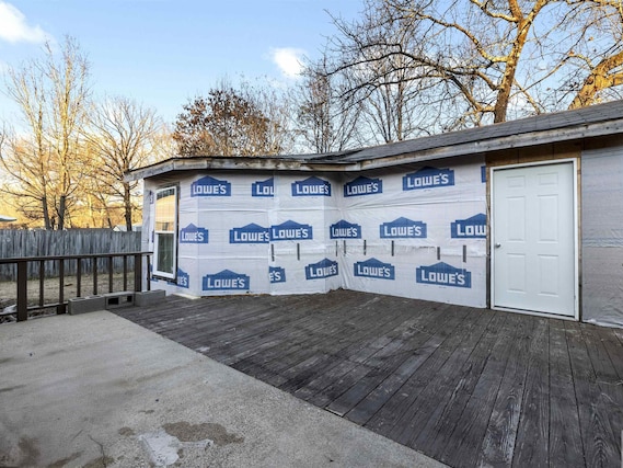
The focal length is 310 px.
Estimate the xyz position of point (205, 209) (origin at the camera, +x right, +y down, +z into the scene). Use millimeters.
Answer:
(-1783, -405, 5263)

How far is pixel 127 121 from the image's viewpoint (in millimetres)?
14598

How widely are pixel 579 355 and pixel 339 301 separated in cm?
284

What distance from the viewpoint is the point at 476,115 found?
9.60m

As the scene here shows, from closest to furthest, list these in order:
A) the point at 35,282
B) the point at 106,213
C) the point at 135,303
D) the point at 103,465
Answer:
the point at 103,465
the point at 135,303
the point at 35,282
the point at 106,213

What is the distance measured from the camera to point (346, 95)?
9283mm

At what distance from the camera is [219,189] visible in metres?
5.29

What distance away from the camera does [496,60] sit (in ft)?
28.9

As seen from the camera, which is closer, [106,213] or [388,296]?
[388,296]

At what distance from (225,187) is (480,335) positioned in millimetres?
4231

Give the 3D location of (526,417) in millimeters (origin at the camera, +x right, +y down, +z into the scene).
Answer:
(1242, 1058, 1805)

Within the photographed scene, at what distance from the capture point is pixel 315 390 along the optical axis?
2.14 metres

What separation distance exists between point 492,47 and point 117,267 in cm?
1416

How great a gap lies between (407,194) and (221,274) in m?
3.36

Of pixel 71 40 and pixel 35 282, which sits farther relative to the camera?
pixel 71 40

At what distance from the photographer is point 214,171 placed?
525 cm

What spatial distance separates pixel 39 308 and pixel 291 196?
12.2 feet

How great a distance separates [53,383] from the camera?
2.25 metres

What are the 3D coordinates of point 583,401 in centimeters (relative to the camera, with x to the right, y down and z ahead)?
(170, 105, 195)

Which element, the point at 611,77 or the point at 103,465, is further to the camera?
the point at 611,77

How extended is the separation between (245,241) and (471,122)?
8.15 metres

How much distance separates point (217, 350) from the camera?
289 cm

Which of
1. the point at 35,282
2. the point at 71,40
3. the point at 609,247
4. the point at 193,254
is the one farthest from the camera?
the point at 71,40
